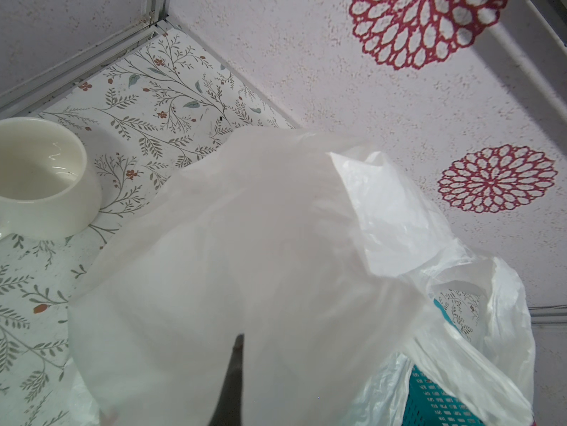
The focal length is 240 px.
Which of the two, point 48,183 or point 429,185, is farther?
point 429,185

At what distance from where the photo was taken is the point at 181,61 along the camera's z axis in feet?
1.416

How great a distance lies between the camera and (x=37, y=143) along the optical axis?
21.3cm

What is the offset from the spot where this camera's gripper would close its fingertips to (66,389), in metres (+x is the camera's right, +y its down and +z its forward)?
(-0.197, 0.109, 0.111)

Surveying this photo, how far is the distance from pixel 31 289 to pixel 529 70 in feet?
2.315

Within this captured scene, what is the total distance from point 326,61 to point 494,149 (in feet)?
1.162

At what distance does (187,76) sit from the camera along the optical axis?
425 mm

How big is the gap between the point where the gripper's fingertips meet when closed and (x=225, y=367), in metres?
0.095

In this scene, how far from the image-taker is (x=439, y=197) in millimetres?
602

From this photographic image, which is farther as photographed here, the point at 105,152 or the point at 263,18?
the point at 263,18

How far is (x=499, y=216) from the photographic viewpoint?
59.1 centimetres

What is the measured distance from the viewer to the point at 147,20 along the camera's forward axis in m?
0.438

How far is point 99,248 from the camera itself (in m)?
0.259

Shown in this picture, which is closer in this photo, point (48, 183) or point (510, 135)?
point (48, 183)

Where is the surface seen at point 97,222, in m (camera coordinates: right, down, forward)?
(-0.226, 0.011, 0.267)

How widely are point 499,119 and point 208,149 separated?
509 mm

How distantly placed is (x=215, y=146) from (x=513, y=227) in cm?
67.6

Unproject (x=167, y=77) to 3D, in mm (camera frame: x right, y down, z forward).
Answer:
(-208, -225, 400)

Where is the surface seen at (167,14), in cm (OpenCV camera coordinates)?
(-24.5, -39.2, 47.3)

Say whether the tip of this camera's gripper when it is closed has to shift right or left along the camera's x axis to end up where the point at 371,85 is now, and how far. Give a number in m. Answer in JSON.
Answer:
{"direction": "right", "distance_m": 0.175}

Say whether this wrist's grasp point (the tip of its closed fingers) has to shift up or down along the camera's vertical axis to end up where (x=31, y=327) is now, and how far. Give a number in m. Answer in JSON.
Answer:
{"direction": "down", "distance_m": 0.056}

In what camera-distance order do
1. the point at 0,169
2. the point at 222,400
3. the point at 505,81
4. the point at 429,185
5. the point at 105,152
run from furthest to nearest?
the point at 429,185, the point at 505,81, the point at 105,152, the point at 0,169, the point at 222,400

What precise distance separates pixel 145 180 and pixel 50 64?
0.232m

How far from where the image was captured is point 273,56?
48.6cm

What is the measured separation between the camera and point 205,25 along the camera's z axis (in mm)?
478

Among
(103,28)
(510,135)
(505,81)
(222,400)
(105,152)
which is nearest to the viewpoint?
(222,400)

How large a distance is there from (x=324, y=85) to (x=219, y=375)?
0.500 metres
